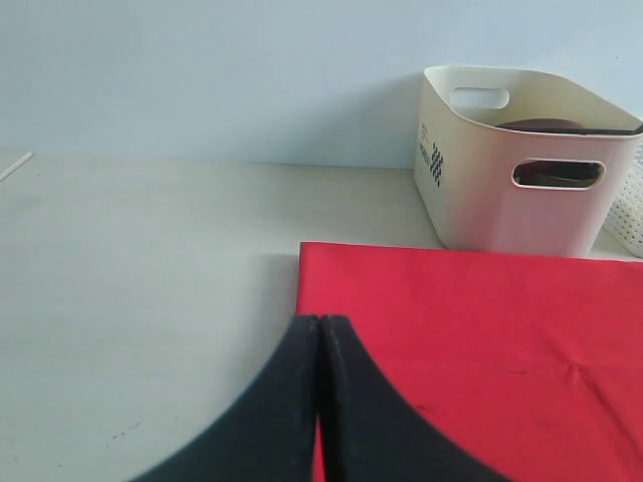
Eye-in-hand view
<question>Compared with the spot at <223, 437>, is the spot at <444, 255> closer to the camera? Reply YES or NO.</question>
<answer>NO.</answer>
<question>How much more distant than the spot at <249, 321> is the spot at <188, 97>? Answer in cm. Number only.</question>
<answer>22.6</answer>
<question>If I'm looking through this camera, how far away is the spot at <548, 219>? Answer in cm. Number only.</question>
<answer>47.4</answer>
